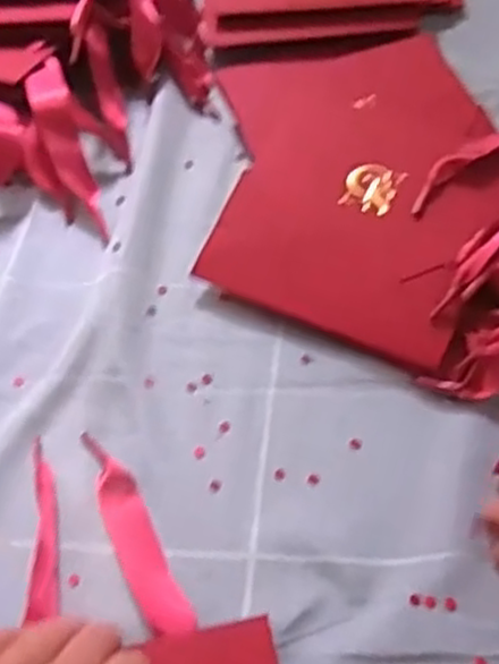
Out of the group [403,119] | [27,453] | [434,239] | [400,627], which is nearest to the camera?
[400,627]

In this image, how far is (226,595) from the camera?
1.131 feet

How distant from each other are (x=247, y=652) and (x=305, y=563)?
0.157ft

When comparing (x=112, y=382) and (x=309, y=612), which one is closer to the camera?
(x=309, y=612)

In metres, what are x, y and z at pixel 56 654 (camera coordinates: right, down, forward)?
(-0.073, 0.121, 0.289)

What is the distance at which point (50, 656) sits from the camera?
28.6cm

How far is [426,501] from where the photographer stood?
368 millimetres

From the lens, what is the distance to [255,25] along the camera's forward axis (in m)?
0.56

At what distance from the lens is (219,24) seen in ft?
1.82

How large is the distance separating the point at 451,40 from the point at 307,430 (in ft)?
1.05

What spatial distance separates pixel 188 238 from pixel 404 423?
0.546 ft

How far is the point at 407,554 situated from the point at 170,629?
10.9cm

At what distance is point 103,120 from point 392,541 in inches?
12.32

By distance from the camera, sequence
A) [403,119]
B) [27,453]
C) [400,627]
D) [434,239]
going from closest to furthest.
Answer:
[400,627] < [27,453] < [434,239] < [403,119]

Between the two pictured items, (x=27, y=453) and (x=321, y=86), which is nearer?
(x=27, y=453)

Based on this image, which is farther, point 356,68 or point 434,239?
point 356,68

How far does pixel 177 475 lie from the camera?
0.38m

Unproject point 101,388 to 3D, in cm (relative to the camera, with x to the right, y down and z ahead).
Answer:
(-7.6, 2.9, 40.4)

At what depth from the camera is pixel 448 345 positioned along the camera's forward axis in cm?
40.1

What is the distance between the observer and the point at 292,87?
52.1cm

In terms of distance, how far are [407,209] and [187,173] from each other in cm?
13.9

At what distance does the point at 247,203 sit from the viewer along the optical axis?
0.45 meters

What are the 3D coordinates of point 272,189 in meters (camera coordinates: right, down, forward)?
(0.013, -0.079, 0.454)
